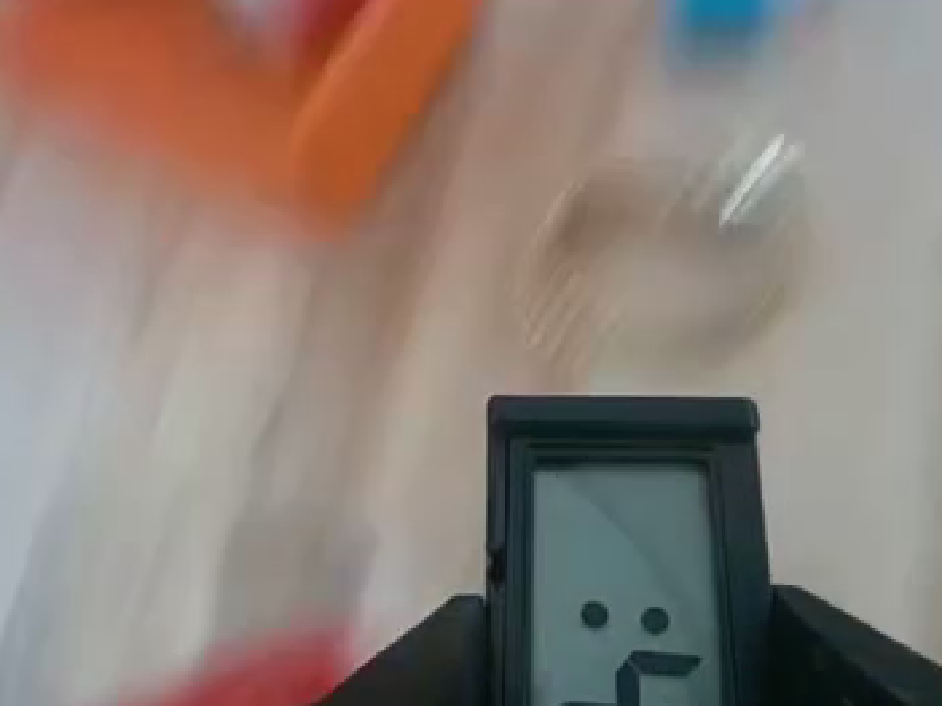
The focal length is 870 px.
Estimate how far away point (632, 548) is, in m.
0.108
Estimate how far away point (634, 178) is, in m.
0.240
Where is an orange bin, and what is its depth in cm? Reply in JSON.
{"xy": [122, 55], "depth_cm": 26.0}
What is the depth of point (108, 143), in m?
0.254
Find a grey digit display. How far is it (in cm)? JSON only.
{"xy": [629, 699], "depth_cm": 10.0}
